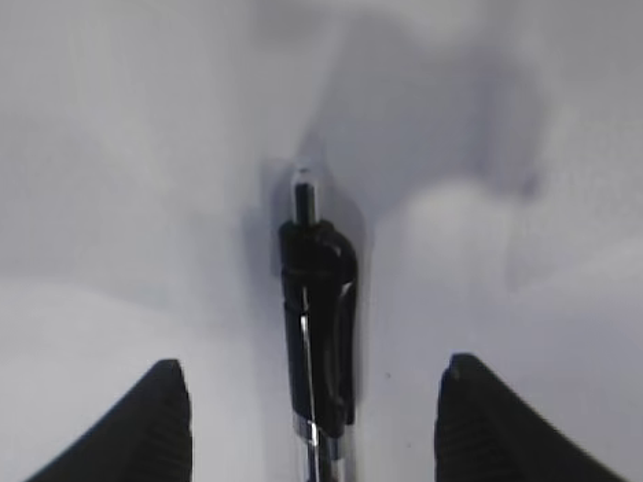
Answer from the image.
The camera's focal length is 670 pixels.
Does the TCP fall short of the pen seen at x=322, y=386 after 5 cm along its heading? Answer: no
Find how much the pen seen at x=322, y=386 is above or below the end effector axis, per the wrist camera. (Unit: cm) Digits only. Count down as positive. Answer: 1.7
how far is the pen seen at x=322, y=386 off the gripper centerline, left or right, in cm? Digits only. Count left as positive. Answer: -0.3
